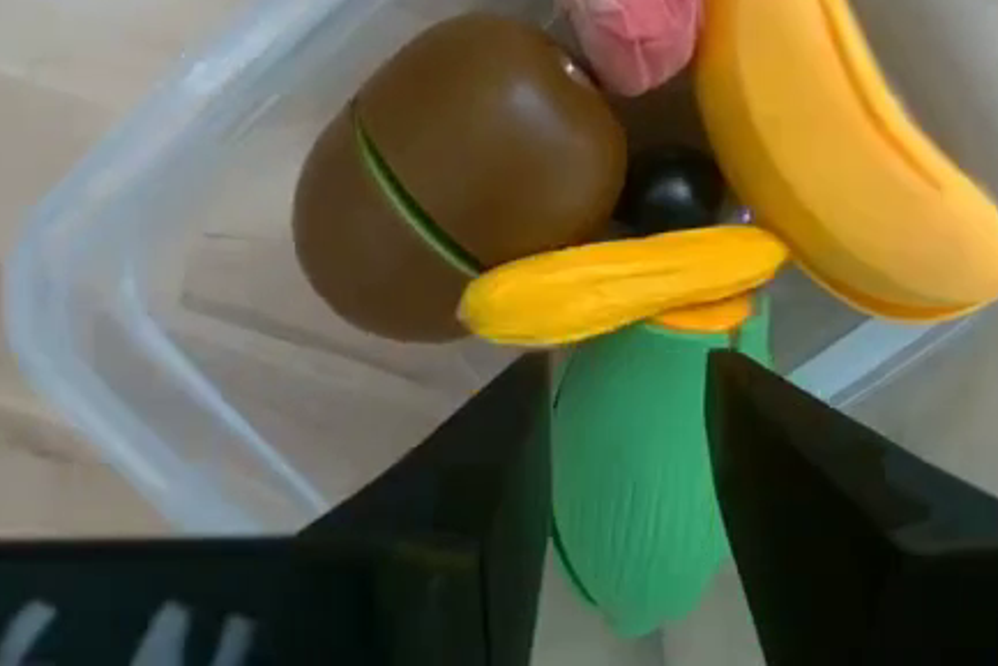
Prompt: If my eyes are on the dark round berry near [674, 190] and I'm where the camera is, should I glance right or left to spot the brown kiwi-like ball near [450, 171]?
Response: left

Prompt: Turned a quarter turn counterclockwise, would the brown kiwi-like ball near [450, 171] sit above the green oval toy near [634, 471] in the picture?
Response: no

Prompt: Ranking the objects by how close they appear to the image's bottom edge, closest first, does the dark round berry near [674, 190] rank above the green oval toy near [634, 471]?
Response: no

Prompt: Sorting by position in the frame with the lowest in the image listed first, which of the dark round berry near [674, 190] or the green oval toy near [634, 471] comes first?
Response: the green oval toy

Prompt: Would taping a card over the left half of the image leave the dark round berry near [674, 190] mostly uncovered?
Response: yes

